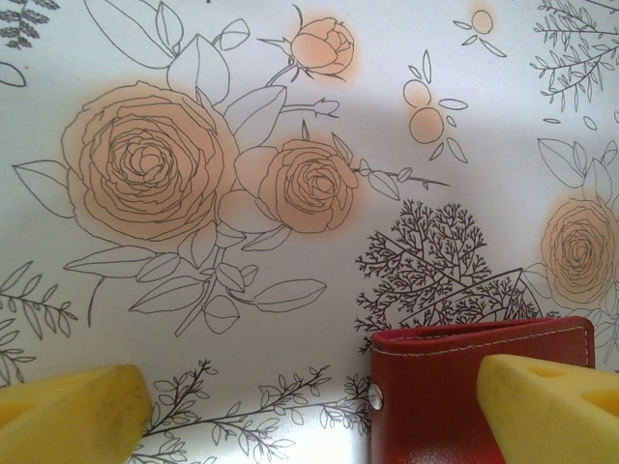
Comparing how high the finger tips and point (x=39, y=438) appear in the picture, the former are higher.
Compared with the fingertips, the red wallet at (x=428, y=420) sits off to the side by 2.9 centimetres right.
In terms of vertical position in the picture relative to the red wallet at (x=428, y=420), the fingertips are further up.
